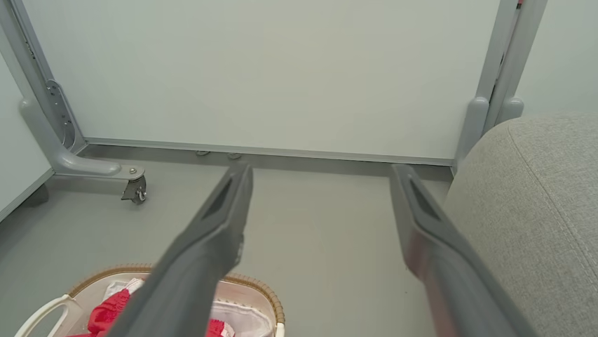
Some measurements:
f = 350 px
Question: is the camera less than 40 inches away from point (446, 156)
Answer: Yep

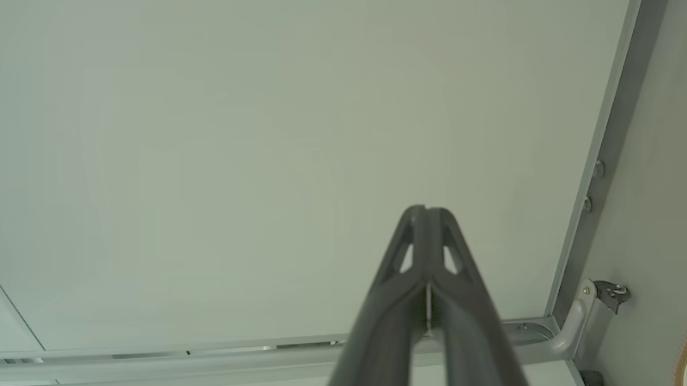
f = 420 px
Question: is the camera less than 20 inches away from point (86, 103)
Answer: Nope

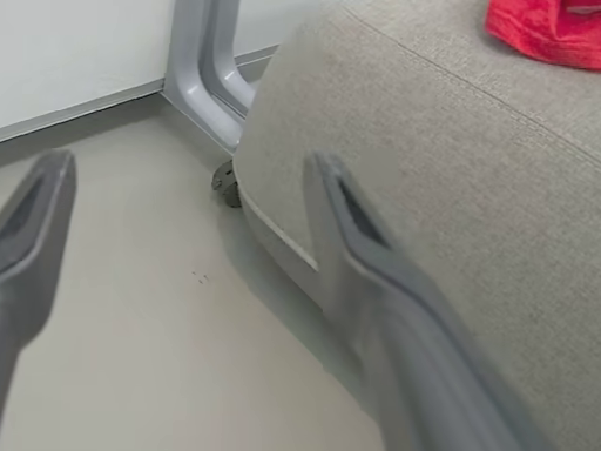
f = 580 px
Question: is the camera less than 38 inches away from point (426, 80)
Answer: Yep

